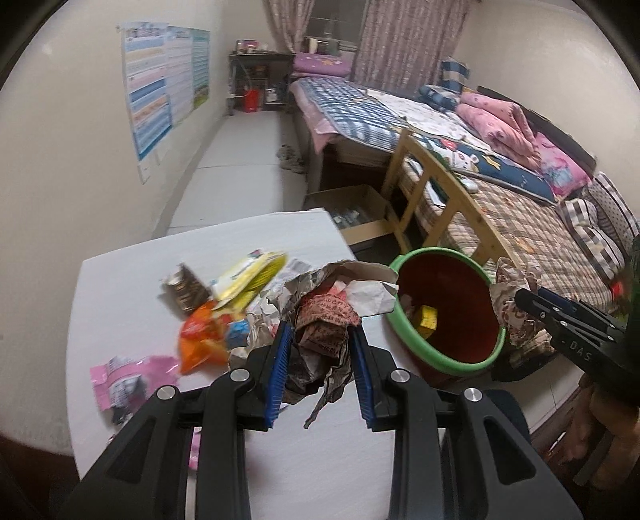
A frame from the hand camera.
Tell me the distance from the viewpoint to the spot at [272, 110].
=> about 234.3 cm
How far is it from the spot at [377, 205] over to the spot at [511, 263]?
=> about 79.3 cm
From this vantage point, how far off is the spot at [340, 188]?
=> about 91.3 cm
